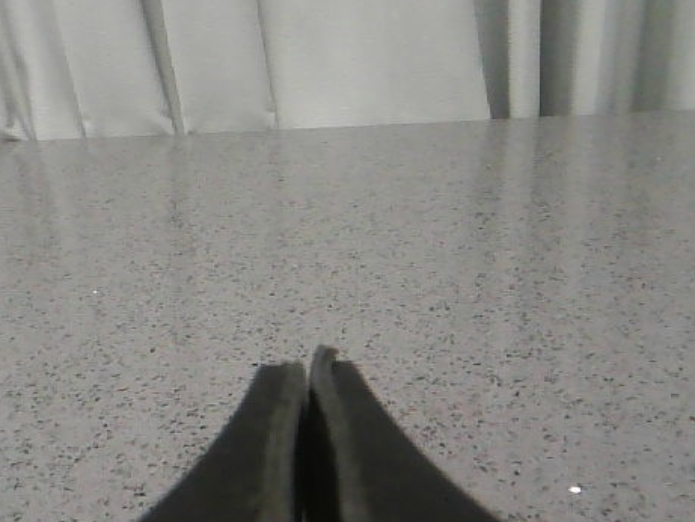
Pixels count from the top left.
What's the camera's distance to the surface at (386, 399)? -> 28.1 cm
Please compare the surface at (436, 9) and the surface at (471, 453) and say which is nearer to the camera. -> the surface at (471, 453)
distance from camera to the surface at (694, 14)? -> 66.1 cm
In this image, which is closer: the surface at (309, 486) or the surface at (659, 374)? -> the surface at (309, 486)
